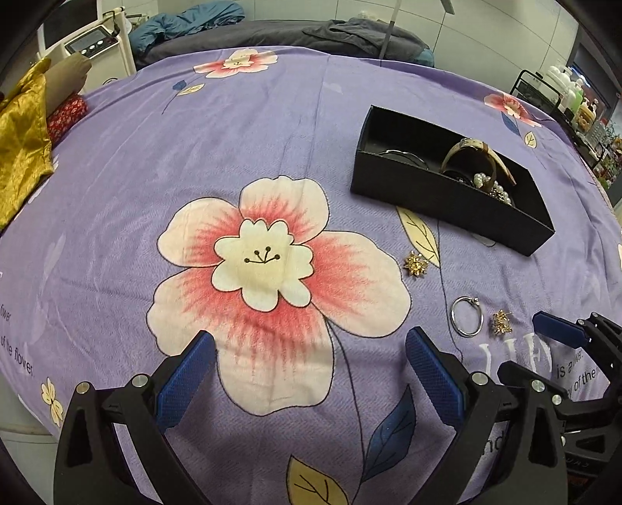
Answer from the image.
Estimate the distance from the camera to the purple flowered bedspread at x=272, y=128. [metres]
approximately 0.221 meters
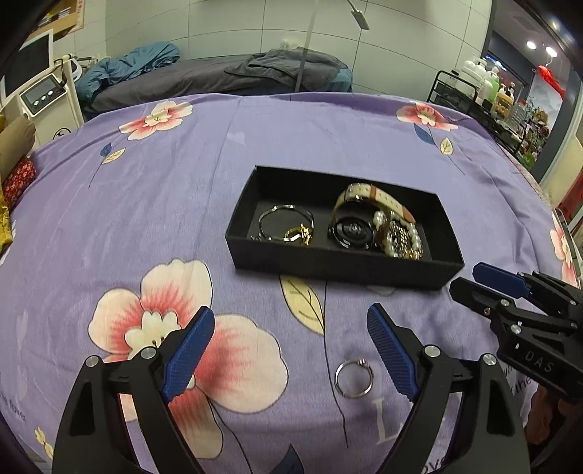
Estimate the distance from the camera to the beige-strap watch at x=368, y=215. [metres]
approximately 0.229 meters
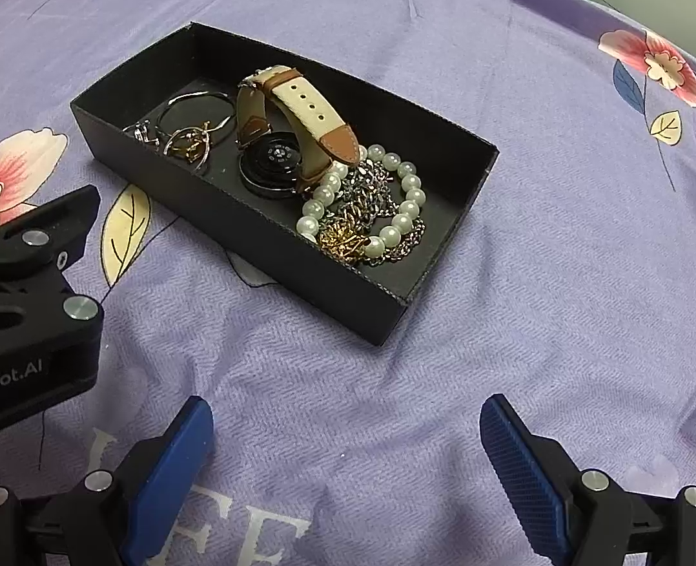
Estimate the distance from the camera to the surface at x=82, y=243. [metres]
approximately 0.094 meters
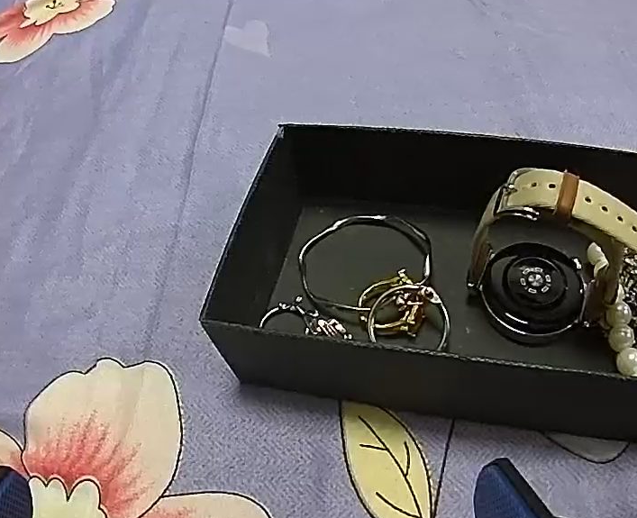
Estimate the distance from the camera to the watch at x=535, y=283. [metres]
approximately 0.192 meters
